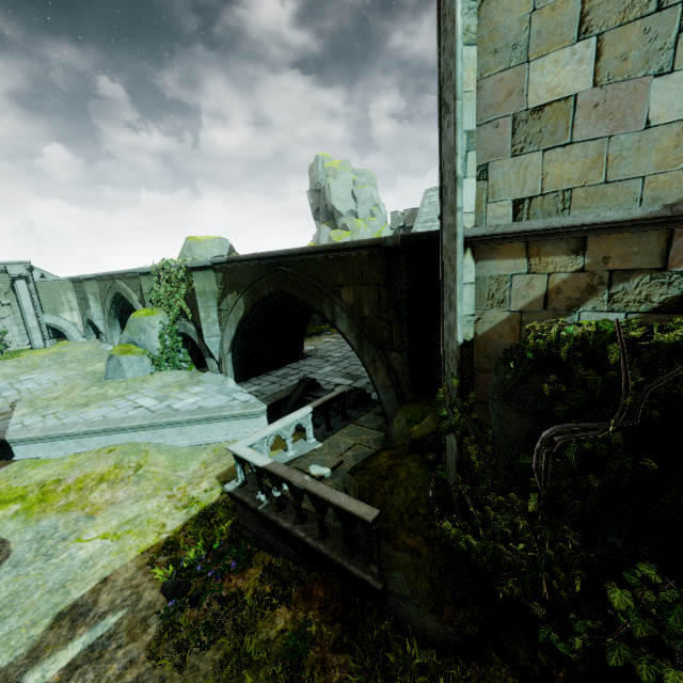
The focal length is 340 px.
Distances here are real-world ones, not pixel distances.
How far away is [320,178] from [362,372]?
158 ft

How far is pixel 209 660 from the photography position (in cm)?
508

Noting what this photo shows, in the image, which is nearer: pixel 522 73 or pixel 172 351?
pixel 522 73

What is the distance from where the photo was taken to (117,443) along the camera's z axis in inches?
441

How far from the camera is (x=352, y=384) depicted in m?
12.8

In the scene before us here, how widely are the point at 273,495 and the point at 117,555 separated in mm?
3707

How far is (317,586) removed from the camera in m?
5.76

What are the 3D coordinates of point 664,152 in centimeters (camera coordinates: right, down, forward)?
(308, -180, 325)

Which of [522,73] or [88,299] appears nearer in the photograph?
[522,73]

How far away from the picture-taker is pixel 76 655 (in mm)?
5508

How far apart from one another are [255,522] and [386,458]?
10.4ft

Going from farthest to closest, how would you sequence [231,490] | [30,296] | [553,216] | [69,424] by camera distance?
[30,296] → [69,424] → [231,490] → [553,216]

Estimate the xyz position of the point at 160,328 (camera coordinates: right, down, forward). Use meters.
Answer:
(-8.18, -0.60, 15.44)

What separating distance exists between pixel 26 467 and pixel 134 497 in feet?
14.6

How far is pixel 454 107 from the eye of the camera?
4109 mm

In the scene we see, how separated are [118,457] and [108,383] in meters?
5.62

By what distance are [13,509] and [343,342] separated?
14.4 meters

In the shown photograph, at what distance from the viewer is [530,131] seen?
12.7ft

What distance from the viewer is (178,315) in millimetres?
15789

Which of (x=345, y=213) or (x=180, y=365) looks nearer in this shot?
(x=180, y=365)

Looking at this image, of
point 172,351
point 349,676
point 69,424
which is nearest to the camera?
point 349,676

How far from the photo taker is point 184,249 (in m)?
20.3

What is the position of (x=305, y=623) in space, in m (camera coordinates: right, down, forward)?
(-0.55, 4.35, 5.26)
